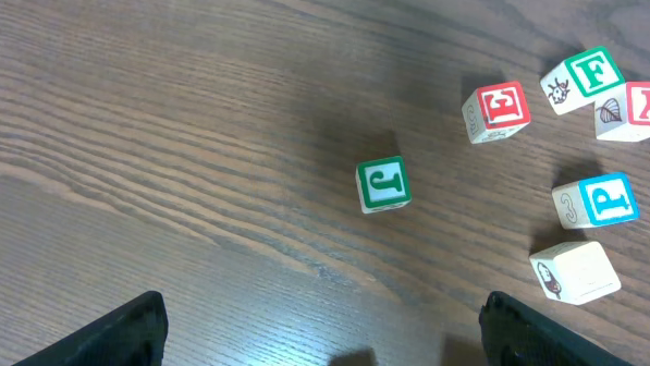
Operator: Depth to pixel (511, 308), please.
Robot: Depth: 8.1 centimetres.
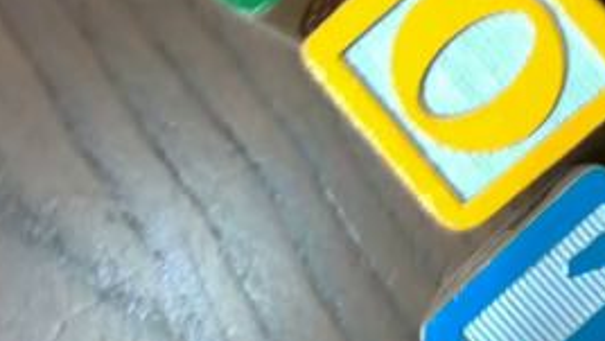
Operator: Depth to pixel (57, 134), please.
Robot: Depth: 13.0 centimetres.
